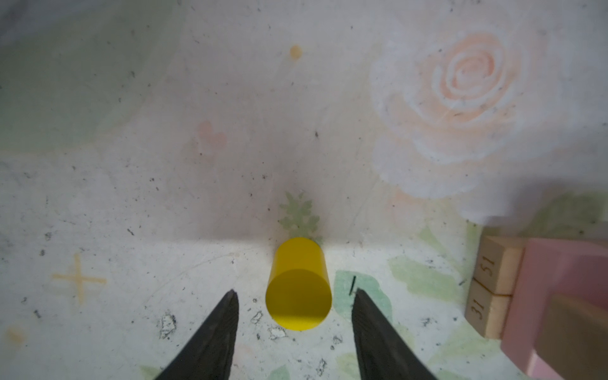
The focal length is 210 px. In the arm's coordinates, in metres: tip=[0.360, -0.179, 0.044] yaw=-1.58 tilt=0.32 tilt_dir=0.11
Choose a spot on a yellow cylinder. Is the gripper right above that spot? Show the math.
Yellow cylinder: at (298, 286)
Where the gripper would land: (294, 304)
Error right in the picture ~ 0.002 m
Error up in the picture ~ 0.009 m
Picture right, in the arm's axes = (cos(yaw), sin(yaw)) = (cos(-1.58), sin(-1.58)) = (-0.009, -1.000)
Picture up, in the arm's axes = (-sin(yaw), cos(yaw)) = (1.000, -0.009)
Move = error right * picture right + error up * picture up = 0.002 * (-0.009, -1.000) + 0.009 * (1.000, -0.009) = (0.009, -0.002) m
New position = tip + move = (0.360, -0.179) + (0.009, -0.002) = (0.369, -0.181) m
Length of the move = sqrt(0.009**2 + (-0.002)**2) = 0.009 m
Lined up (within 0.02 m)? 0.009 < 0.02, so yes
